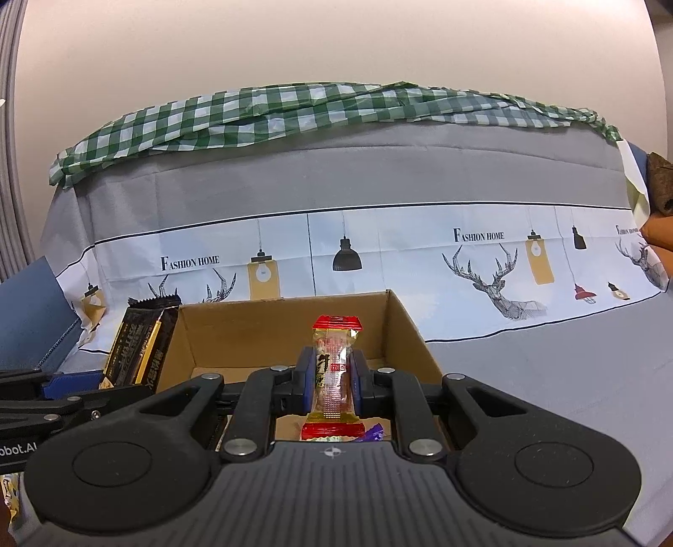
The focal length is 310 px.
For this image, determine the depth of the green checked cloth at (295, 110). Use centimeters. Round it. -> about 57 cm
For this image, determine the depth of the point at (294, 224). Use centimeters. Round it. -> about 62 cm
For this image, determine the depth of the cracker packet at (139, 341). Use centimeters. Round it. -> about 16 cm
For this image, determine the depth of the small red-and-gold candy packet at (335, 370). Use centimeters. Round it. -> about 14 cm
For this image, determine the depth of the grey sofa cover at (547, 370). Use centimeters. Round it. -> about 39 cm
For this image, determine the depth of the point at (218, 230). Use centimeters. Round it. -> about 61 cm
